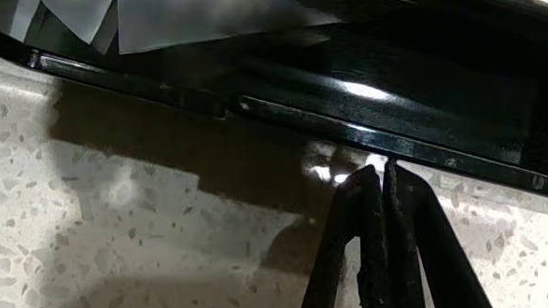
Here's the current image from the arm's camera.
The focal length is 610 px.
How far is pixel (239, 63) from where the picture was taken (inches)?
5.9

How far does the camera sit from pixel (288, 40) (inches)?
5.8

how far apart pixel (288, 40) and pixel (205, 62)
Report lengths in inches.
0.8

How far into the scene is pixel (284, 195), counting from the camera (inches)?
6.7

